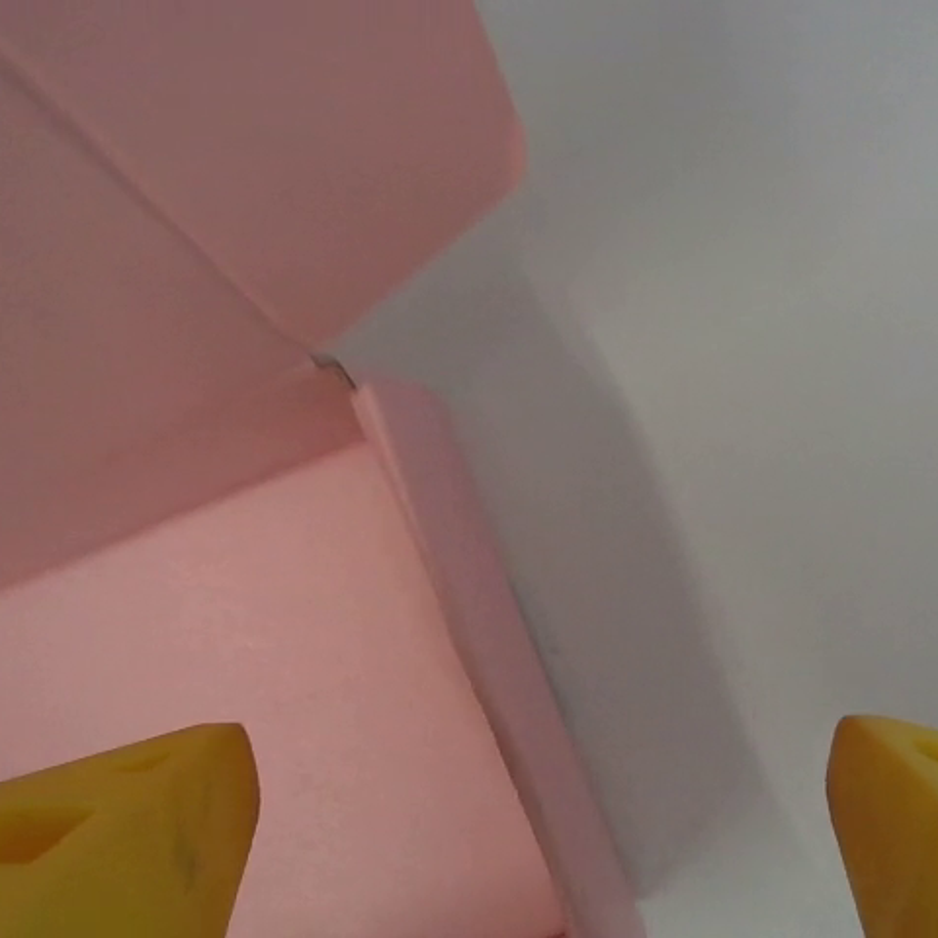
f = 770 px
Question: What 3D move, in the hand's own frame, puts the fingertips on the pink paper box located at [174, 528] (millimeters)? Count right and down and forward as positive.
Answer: (-68, -2, 52)

